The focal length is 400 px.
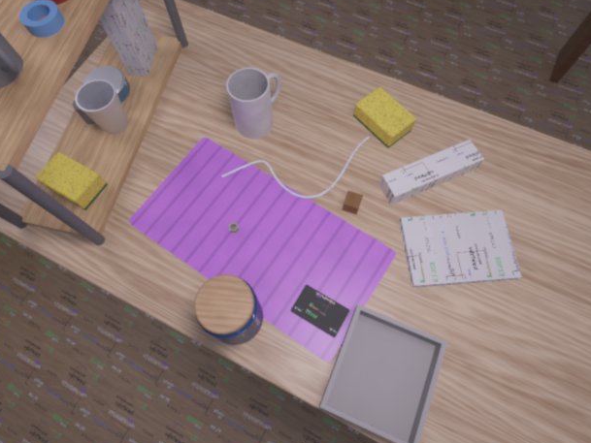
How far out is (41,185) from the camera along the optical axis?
2.457 ft

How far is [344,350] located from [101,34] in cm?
191.2

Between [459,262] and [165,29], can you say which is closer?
[459,262]

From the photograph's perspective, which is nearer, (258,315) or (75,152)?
(258,315)

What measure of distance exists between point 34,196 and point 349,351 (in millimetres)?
513

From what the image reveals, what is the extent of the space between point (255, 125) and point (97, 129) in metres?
0.321

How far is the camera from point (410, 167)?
0.729 meters

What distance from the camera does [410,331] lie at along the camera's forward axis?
62.6 centimetres

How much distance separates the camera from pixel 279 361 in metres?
0.641

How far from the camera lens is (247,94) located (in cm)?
78.7

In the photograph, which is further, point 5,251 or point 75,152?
point 5,251

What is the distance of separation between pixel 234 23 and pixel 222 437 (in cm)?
116.0

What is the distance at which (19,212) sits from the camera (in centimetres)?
74.5

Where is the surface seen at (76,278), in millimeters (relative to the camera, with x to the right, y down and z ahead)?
(-780, 204, 1415)

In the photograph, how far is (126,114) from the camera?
2.654ft

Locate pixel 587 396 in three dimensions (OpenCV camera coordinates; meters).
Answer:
(0.447, 0.269, 0.617)

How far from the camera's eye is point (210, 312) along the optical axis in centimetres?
54.3
